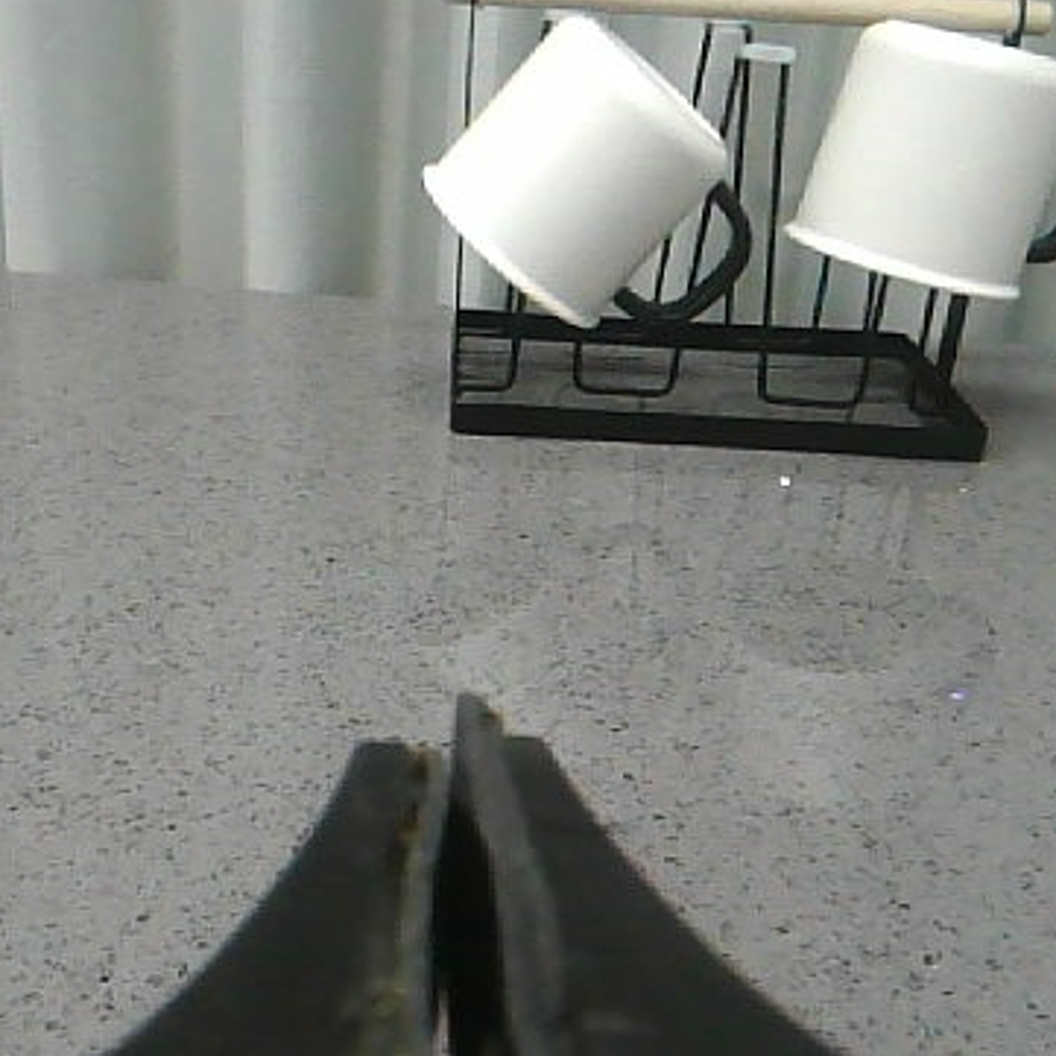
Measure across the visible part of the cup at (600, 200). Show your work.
Real size ~ 9.1 cm
Endpoints: (520, 287), (689, 104)
Apparent size = sqrt((689 - 520)**2 + (287 - 104)**2) = 249 px
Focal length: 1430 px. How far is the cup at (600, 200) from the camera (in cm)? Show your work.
Distance = focal length * real size / apparent size = 1430 * 9.1 / 249 = 52.3 cm
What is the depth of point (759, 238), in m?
0.708
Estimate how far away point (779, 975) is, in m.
0.331
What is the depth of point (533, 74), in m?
0.544
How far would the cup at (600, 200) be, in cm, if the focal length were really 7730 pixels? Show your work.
Distance = focal length * real size / apparent size = 7730 * 9.1 / 249 = 282.5 cm
